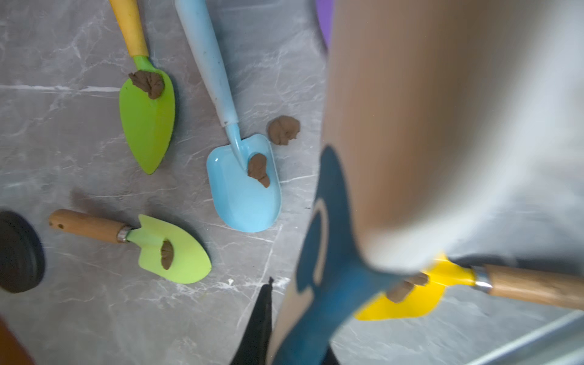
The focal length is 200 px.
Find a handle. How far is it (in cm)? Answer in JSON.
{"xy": [67, 221], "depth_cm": 23.3}
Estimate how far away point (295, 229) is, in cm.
20.8
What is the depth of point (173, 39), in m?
0.208
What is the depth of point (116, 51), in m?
0.225
